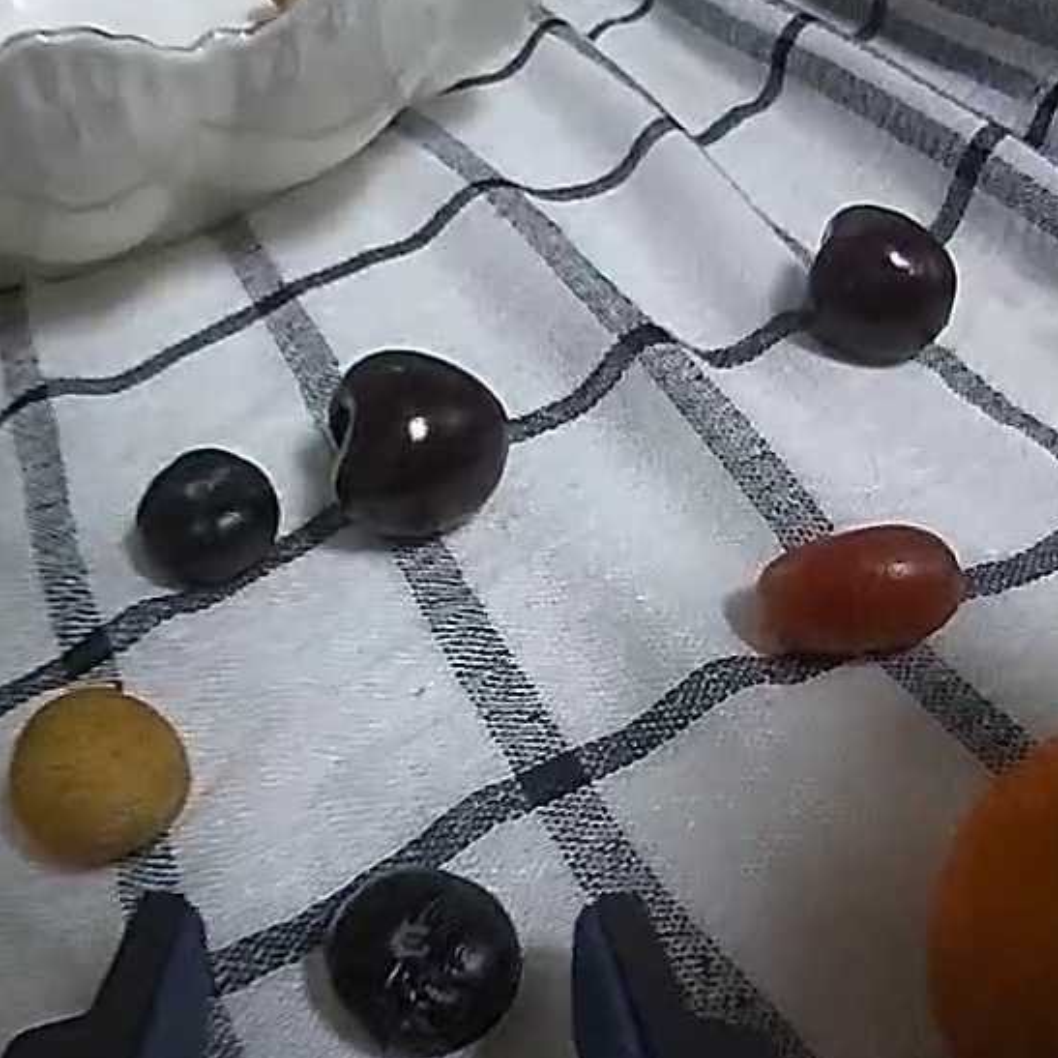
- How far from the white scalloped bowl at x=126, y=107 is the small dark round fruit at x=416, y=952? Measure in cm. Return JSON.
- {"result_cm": 13.9}
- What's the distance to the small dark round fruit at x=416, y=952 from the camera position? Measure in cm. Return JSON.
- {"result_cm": 12.7}
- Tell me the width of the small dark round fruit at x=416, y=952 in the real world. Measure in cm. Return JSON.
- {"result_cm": 2.2}
